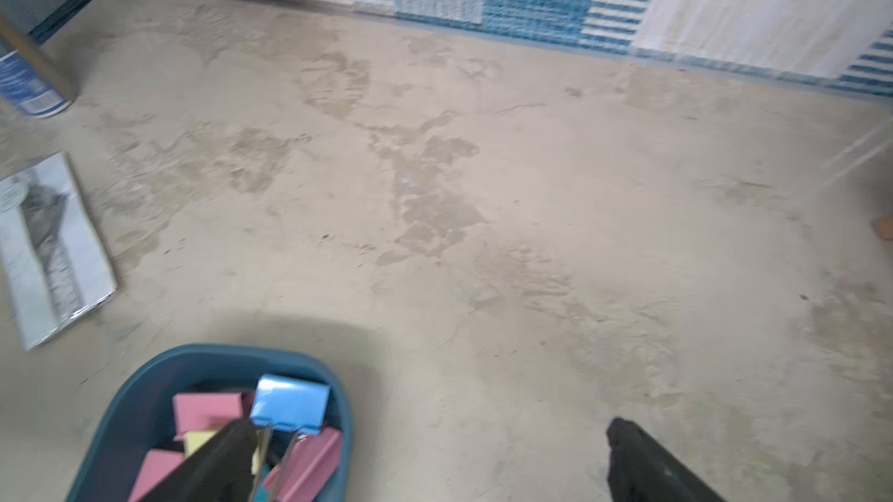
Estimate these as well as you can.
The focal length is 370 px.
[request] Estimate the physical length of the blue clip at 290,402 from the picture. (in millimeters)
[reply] around 51 mm
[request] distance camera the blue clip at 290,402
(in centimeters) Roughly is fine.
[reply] around 27 cm
